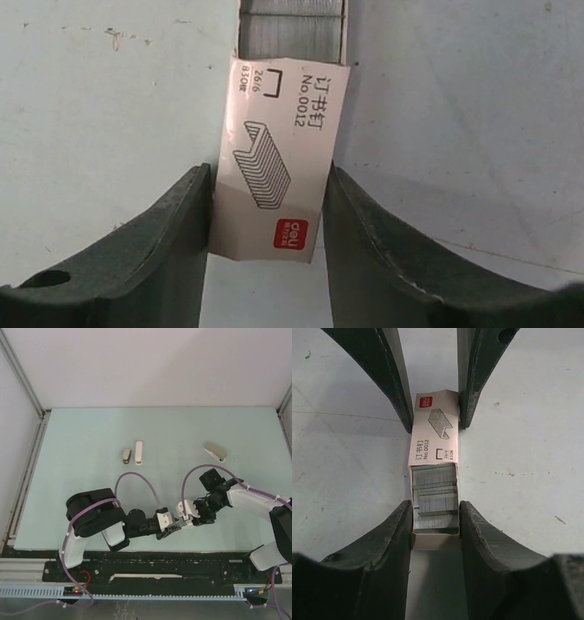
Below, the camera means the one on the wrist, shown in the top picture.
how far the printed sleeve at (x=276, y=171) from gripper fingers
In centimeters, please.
2.0

